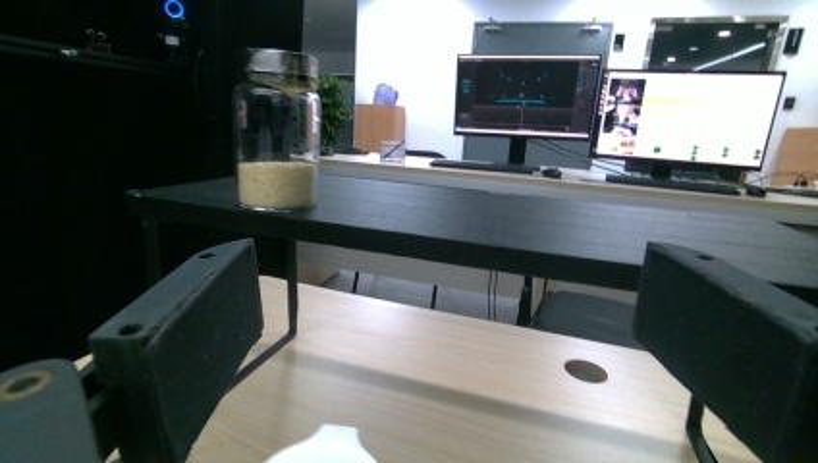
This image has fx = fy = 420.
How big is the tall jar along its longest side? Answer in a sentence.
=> The length of the tall jar is about 10.3 cm.
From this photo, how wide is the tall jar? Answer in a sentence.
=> Edge to edge, the tall jar spans 5.7 cm.
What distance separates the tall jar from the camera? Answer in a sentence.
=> The tall jar appears at a camera distance of 27.3 cm.
